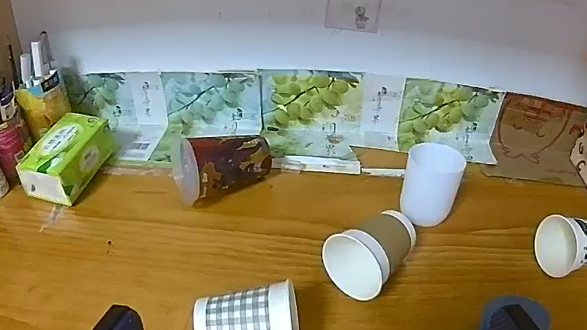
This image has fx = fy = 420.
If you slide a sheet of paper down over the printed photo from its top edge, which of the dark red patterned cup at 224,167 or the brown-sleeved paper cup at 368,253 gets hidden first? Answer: The dark red patterned cup.
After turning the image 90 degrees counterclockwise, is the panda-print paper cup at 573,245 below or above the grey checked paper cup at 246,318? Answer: Above.
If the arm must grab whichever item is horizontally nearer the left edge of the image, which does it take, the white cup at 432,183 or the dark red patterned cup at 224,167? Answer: The dark red patterned cup.
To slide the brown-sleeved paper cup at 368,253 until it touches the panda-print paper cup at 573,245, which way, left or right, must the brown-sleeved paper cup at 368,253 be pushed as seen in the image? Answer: Right.
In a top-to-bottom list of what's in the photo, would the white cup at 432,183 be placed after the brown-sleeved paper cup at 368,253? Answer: No.
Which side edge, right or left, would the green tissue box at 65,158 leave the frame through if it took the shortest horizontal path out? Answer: Left.
